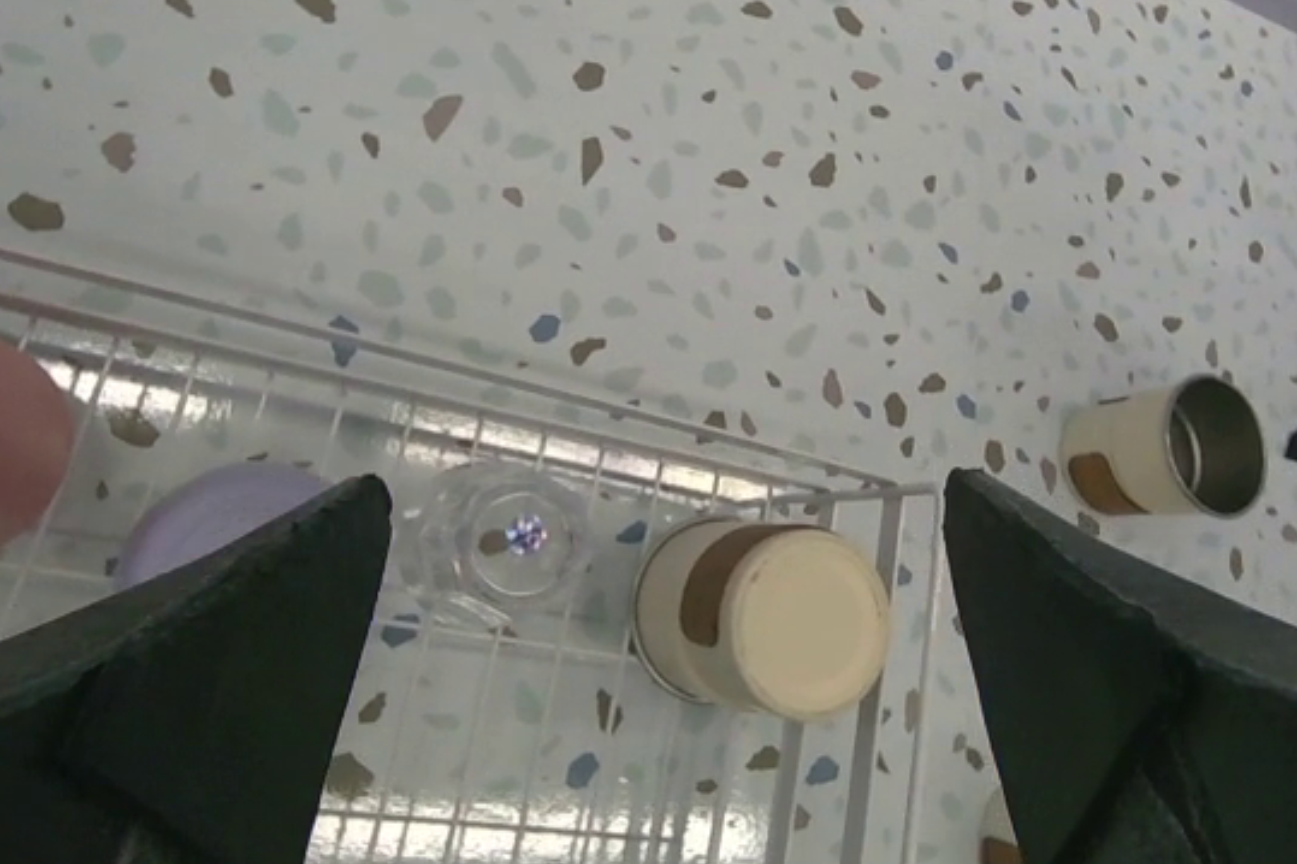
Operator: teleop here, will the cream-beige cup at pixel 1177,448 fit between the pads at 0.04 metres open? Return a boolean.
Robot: false
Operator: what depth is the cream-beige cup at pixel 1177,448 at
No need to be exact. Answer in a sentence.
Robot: The distance from the camera to the cream-beige cup at pixel 1177,448 comes out to 0.54 metres.
